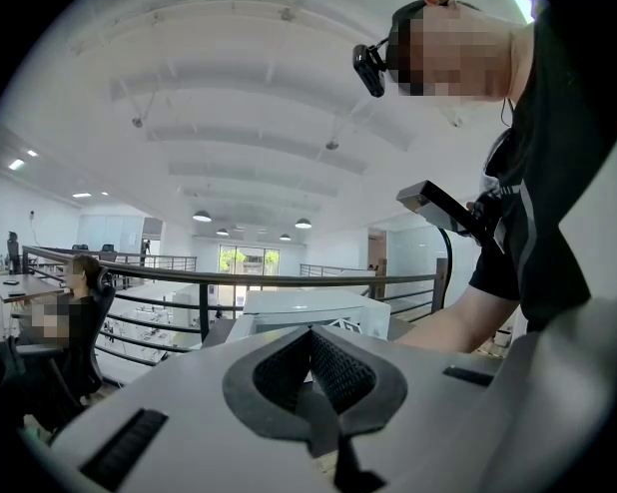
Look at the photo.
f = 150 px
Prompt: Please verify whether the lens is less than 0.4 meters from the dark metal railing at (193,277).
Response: no

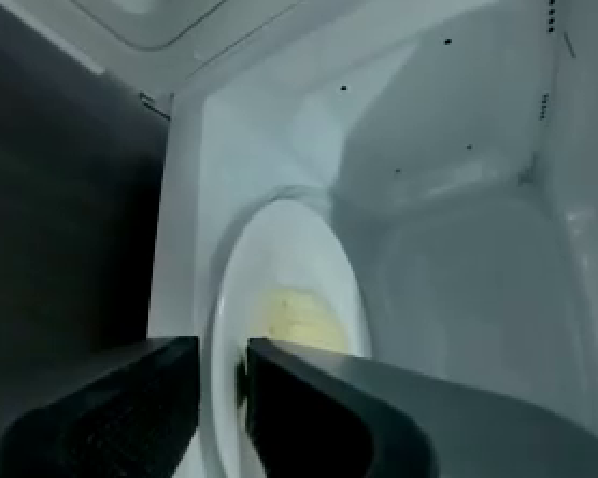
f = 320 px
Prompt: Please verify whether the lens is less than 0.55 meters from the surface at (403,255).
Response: yes

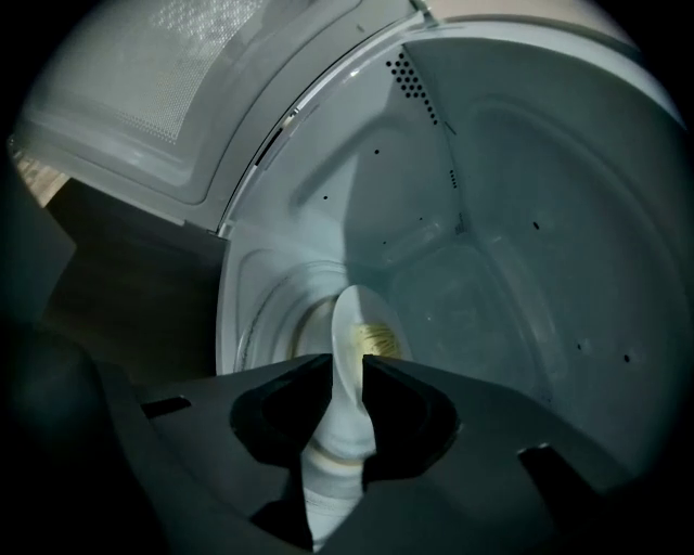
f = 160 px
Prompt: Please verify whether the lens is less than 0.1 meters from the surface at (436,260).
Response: no

